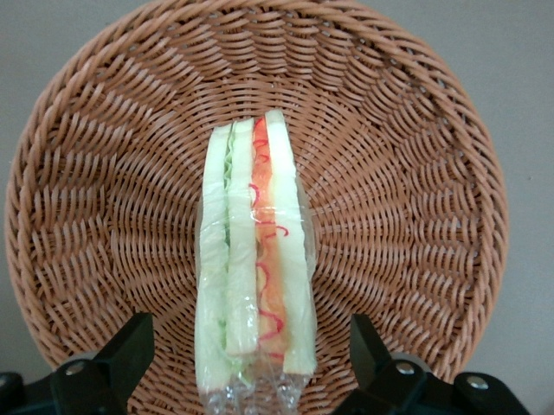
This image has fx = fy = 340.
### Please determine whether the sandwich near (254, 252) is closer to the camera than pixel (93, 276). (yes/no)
Yes

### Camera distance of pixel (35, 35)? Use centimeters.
Around 23.0 cm

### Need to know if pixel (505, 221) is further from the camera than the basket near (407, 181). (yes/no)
No

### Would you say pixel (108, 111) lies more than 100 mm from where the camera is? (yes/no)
Yes

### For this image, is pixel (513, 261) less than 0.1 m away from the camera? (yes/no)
No

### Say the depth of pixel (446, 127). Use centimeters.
Around 18.8 cm

